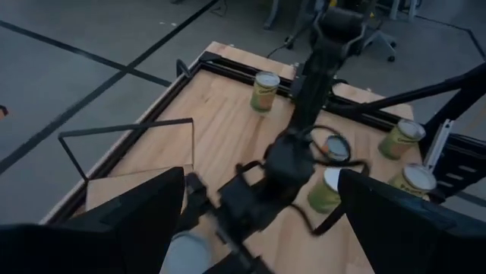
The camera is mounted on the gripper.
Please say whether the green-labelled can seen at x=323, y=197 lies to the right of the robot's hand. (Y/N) Y.
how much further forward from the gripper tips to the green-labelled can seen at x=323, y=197 The green-labelled can seen at x=323, y=197 is 343 mm ahead.
